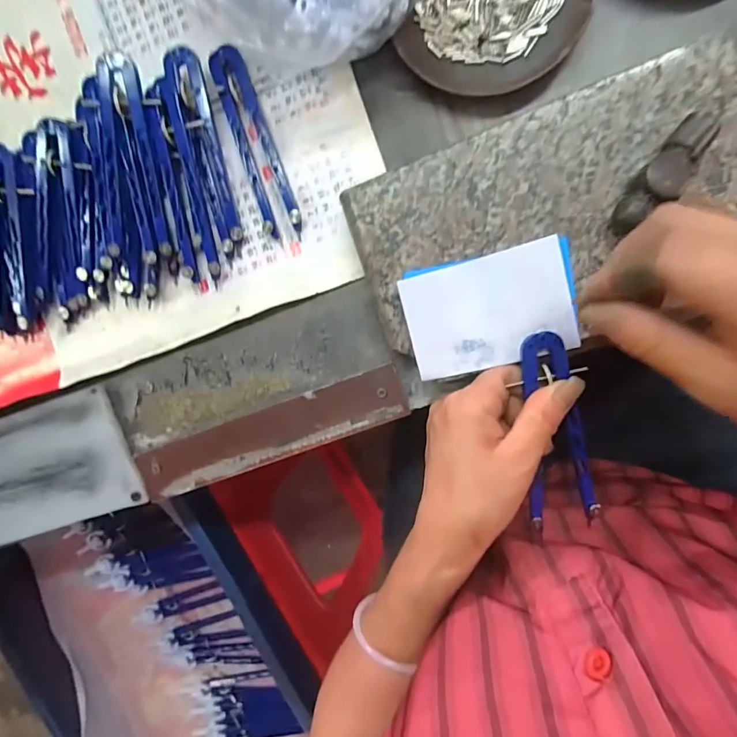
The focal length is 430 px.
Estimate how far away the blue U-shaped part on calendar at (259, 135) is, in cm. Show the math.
Edges: (221, 45), (293, 249)
Physical size: about 14.2 cm
Apparent size = sqrt((293 - 221)^2 + (249 - 45)^2) = 216 px
Depth = focal length * physical size / apparent size = 430 * 14.2 / 216 = 28.3 cm
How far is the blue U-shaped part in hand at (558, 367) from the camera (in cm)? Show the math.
Edges: (549, 331), (588, 520)
Physical size: about 11.4 cm
Apparent size = sqrt((588 - 549)^2 + (520 - 331)^2) = 193 px
Depth = focal length * physical size / apparent size = 430 * 11.4 / 193 = 25.4 cm
